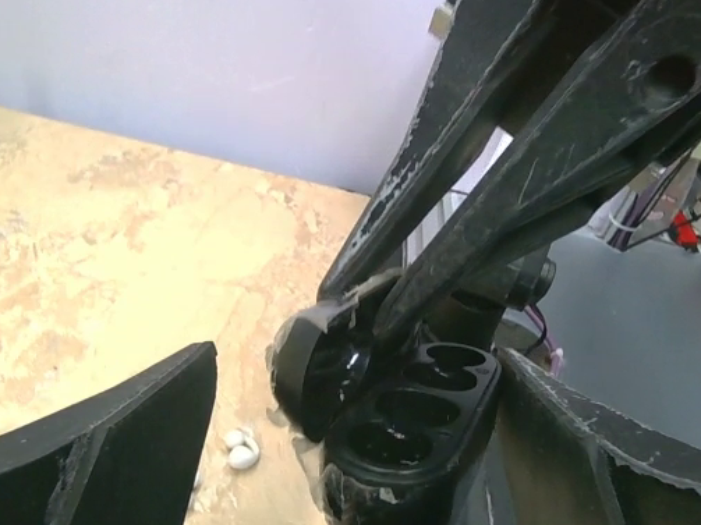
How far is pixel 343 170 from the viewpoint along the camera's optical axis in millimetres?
737

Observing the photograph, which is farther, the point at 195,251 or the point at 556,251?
the point at 556,251

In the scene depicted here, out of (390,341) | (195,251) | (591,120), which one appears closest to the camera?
(591,120)

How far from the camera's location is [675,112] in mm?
104

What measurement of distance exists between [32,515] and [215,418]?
0.35 meters

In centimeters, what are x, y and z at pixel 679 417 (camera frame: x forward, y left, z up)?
(49.1, -31.1, -14.6)

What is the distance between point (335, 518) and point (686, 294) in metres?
0.72

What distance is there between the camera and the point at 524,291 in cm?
40.4

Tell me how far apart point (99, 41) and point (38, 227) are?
0.904 ft

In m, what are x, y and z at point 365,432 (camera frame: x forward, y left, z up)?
(0.098, -0.003, -0.031)

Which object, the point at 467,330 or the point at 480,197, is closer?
the point at 480,197

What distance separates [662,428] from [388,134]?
45.5cm

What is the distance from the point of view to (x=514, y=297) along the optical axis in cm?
41.1

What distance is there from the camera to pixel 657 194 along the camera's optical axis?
0.69 meters

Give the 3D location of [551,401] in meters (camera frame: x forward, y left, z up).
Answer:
(0.098, -0.037, -0.026)

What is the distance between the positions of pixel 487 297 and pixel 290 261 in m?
0.22

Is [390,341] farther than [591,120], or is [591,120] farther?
[390,341]

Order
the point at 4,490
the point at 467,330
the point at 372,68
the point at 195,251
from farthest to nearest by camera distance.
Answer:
the point at 372,68, the point at 195,251, the point at 467,330, the point at 4,490

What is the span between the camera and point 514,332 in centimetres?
54.0

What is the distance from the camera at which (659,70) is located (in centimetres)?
9.2

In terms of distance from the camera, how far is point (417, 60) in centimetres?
64.2

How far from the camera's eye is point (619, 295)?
0.63 meters

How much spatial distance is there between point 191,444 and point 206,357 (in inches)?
0.84
